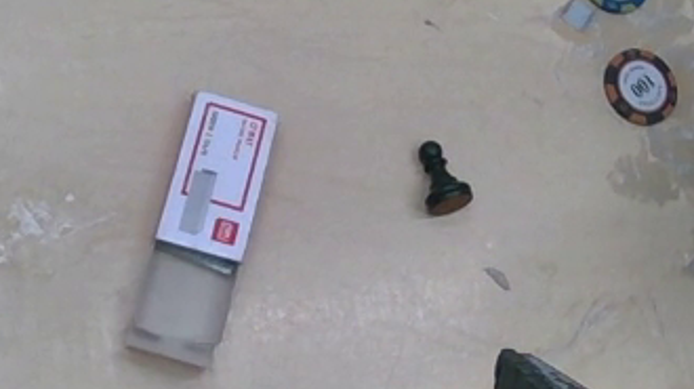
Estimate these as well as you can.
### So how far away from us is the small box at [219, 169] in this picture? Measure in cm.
Around 37.8 centimeters.

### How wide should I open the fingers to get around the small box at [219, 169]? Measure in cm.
Around 3.7 centimeters.

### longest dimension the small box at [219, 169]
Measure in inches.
Around 4.3 inches.

